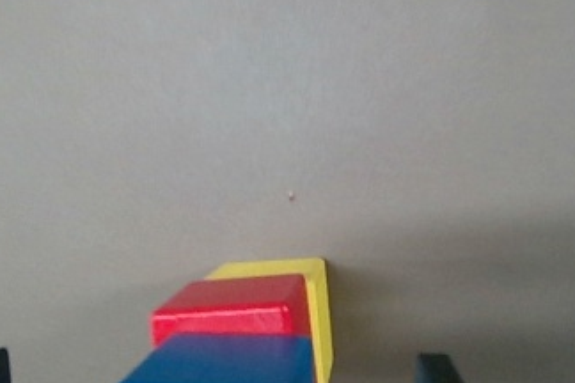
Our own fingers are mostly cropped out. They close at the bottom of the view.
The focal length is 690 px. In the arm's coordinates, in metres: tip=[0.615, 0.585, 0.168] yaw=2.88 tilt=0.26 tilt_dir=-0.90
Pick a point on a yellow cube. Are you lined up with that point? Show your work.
Yellow cube: at (315, 282)
Going straight down, the gripper lands at: (278, 302)
Offset right in the picture ≈ 0.005 m
Offset up in the picture ≈ -0.004 m
Picture right, in the arm's axes = (cos(yaw), sin(yaw)) = (cos(2.88), sin(2.88)) = (-0.966, 0.259)
Picture up, in the arm's axes = (-sin(yaw), cos(yaw)) = (-0.259, -0.966)
Move = offset right × picture right + offset up × picture up = 0.005 × (-0.966, 0.259) + (-0.004) × (-0.259, -0.966) = (-0.004, 0.005) m
Target = tip + move = (0.615, 0.585) + (-0.004, 0.005) = (0.611, 0.590) m
Distance to move = √((-0.004)² + 0.005²) = 0.006 m
Lined up (within 0.02 m)? 0.006 < 0.02, so yes
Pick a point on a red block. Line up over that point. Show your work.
Red block: at (267, 304)
Going straight down, the gripper lands at: (278, 302)
Offset right in the picture ≈ -0.003 m
Offset up in the picture ≈ 0.000 m
Picture right, in the arm's axes = (cos(yaw), sin(yaw)) = (cos(2.88), sin(2.88)) = (-0.966, 0.259)
Picture up, in the arm's axes = (-sin(yaw), cos(yaw)) = (-0.259, -0.966)
Move = offset right × picture right + offset up × picture up = -0.003 × (-0.966, 0.259) + 0.000 × (-0.259, -0.966) = (0.003, -0.001) m
Target = tip + move = (0.615, 0.585) + (0.003, -0.001) = (0.618, 0.584) m
Distance to move = √(0.003² + (-0.001)²) = 0.003 m
Lined up to begin with (within 0.02 m)? 0.003 < 0.02, so yes
